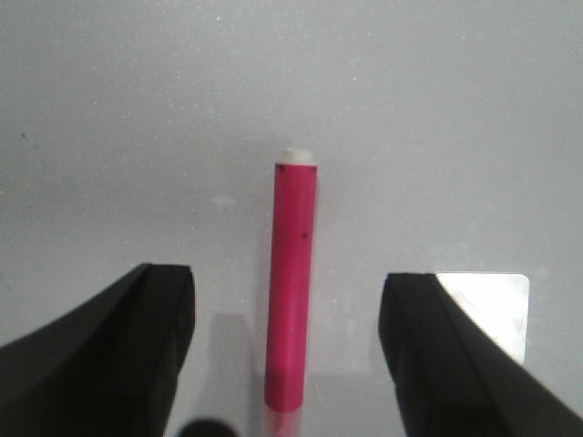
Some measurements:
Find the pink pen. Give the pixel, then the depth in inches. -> column 292, row 291, 6.4 inches
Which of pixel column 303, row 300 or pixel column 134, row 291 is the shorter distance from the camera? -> pixel column 134, row 291
